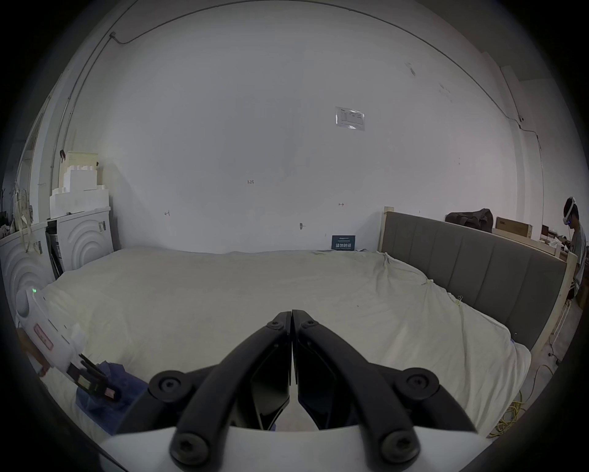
> So which is further, the spot at (x=382, y=147) or the spot at (x=242, y=311)?
[1] the spot at (x=382, y=147)
[2] the spot at (x=242, y=311)
[1]
> need distance the spot at (x=302, y=270) to the spot at (x=242, y=311)
[1] 76.3 cm
[2] 39.7 cm
[2]
> Distance between the spot at (x=262, y=194) and the spot at (x=320, y=310) please
[1] 51.6 cm
[2] 80.9 cm
[2]
> Depth order question: does the spot at (x=302, y=270) come after the spot at (x=320, y=310) going away from the camera?
[1] Yes
[2] No
[1]
> More than 80 cm between the camera and the spot at (x=262, y=194)?
[1] Yes
[2] No
[1]
> Find the depth of the spot at (x=388, y=229).
[1] 64.3 cm
[2] 105.7 cm
[2]
> Depth to the spot at (x=281, y=133), please.
[1] 57.8 cm
[2] 101.4 cm
[2]
